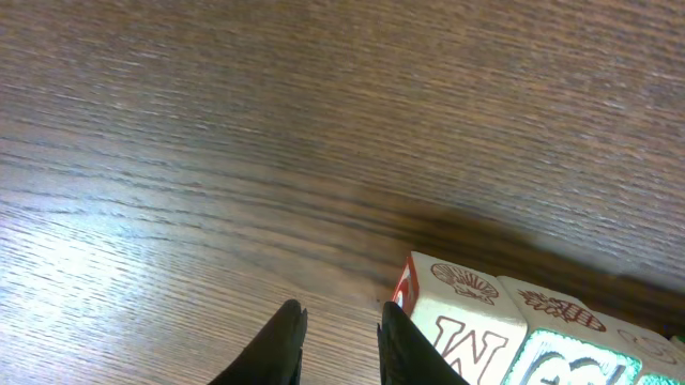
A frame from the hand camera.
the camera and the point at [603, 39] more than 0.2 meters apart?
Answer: nope
